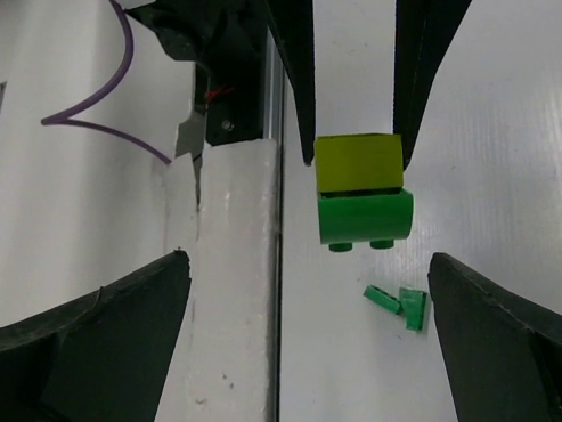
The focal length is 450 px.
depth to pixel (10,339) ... 0.08 meters.
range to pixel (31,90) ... 0.73 meters.
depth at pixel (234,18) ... 0.46 meters.
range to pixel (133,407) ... 0.11 meters.
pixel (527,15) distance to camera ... 0.37 meters.
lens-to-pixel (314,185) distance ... 0.43 meters.
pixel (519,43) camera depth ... 0.36 meters.
